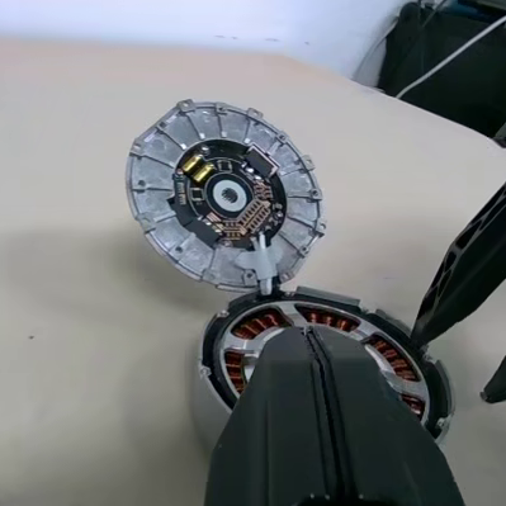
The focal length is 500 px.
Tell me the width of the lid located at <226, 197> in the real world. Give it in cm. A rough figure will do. That'd be about 8 cm.
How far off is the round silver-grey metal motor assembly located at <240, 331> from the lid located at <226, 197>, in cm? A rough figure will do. Approximately 6 cm.
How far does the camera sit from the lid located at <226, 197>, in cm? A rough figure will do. Its depth is about 20 cm.
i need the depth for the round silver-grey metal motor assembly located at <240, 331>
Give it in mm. That's 170 mm.
